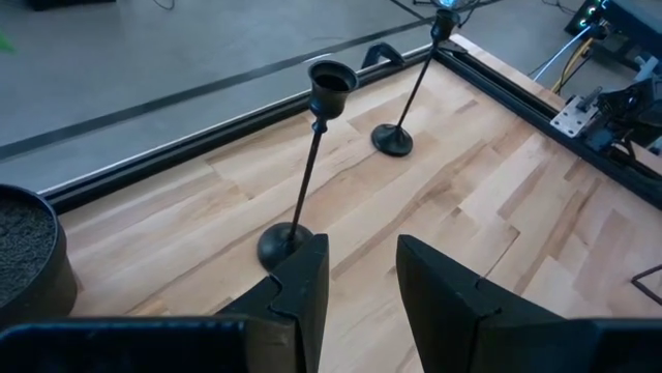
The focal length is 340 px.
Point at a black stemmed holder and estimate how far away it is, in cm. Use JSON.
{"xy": [334, 79], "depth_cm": 21.9}
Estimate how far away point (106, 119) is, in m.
1.54
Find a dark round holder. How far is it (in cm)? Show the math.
Pixel: (391, 139)
Opposite edges: (371, 140), (412, 140)
Apparent size = 412 − 371 = 41 px
Actual size ≈ 6.9 cm
Distance from the camera = focal length × actual size / apparent size = 340 × 6.9 / 41 = 57.2 cm
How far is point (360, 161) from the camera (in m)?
0.50
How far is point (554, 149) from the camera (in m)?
0.63
